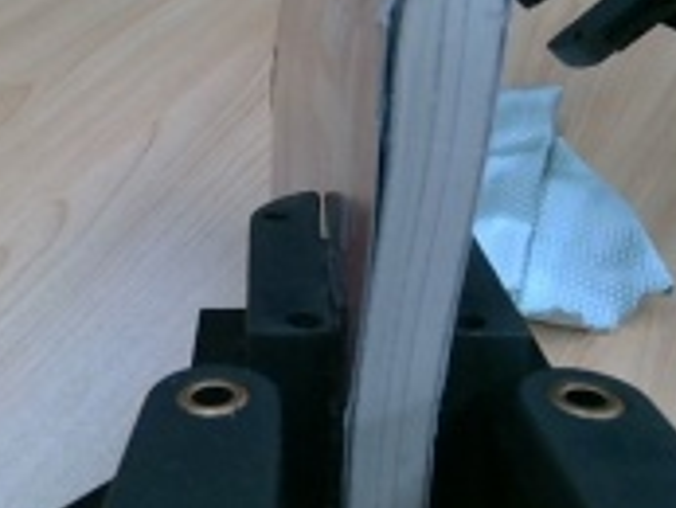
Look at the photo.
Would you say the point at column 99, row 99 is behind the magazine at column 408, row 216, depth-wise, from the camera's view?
Yes.

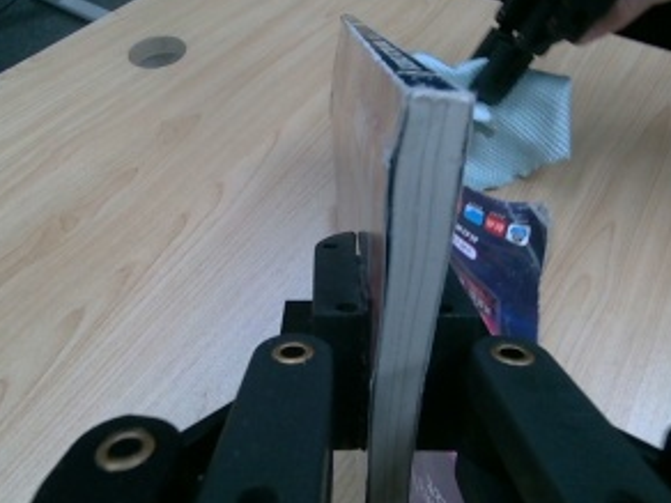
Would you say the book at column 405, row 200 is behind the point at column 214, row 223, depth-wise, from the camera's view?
No.

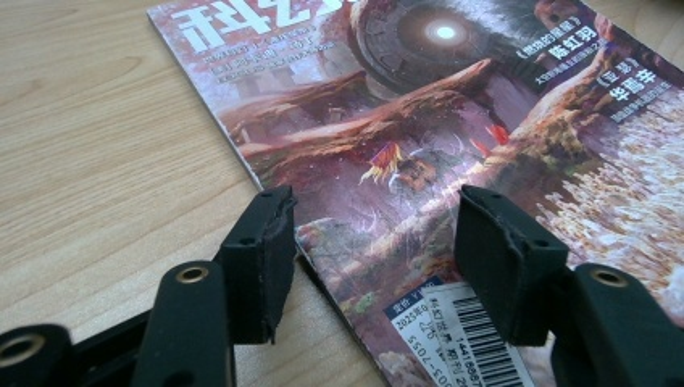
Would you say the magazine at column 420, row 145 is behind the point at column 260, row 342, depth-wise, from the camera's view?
Yes.

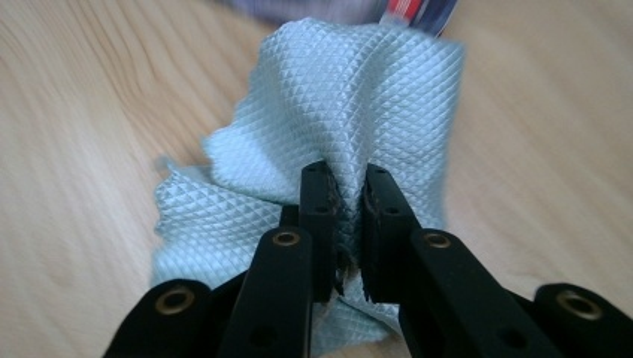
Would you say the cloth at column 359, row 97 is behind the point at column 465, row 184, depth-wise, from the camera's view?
No.

